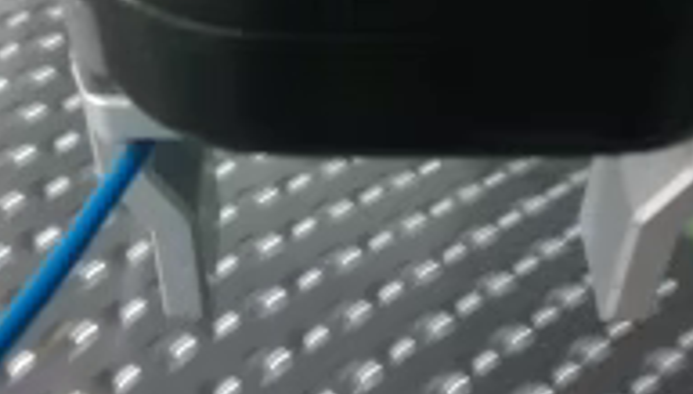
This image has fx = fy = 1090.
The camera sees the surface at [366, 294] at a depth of 0.255 m.
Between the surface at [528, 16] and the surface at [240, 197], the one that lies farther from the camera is the surface at [240, 197].
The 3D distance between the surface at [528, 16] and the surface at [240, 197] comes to 0.197 m.
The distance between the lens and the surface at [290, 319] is 0.239 m.
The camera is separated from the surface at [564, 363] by 0.255 m.
